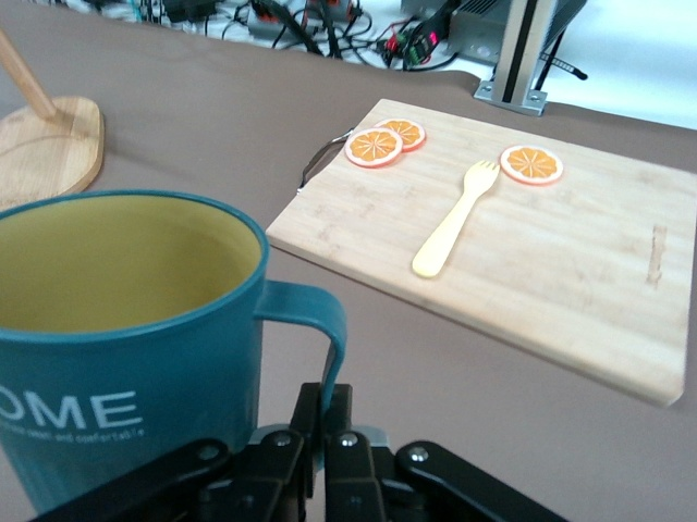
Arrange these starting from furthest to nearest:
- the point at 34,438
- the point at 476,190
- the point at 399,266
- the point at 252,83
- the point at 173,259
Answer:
the point at 252,83 > the point at 476,190 > the point at 399,266 > the point at 173,259 > the point at 34,438

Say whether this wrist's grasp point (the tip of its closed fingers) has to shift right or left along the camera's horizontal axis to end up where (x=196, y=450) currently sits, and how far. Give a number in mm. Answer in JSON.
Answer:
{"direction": "left", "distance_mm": 31}

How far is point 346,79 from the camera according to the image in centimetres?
55.6

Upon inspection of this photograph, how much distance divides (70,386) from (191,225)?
76 millimetres

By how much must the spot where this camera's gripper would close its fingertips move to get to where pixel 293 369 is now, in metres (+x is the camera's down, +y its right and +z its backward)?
(0.014, -0.033, -0.147)

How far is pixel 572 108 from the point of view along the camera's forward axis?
490 mm

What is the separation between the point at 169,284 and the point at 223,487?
85mm

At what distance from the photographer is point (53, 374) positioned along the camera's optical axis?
0.298 feet

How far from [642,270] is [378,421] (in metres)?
0.24

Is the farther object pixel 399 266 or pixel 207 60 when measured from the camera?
pixel 207 60

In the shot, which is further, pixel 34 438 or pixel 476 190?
pixel 476 190

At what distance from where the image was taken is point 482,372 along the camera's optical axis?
0.30 metres

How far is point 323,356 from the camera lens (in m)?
0.32

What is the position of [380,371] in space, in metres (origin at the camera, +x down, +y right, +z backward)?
(0.077, 0.021, -0.307)

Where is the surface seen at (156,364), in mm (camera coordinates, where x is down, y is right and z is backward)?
(23, -46, -98)

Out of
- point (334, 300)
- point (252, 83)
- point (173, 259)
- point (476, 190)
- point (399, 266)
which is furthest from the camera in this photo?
point (252, 83)

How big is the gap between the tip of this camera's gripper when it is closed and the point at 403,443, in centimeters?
13.2

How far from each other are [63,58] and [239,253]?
70.9cm

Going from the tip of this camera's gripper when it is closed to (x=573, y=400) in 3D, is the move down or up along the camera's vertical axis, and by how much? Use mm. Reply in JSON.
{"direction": "down", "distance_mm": 30}

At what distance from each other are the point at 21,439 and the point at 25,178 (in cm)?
46.2

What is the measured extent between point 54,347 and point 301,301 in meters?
0.06

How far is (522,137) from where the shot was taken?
43.6 centimetres

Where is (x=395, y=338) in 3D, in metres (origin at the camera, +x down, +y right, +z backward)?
(0.056, 0.033, -0.322)

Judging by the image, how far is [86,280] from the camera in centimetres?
15.4

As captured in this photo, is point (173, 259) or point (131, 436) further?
point (173, 259)

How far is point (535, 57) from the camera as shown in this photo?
0.44 m

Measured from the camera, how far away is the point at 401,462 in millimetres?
109
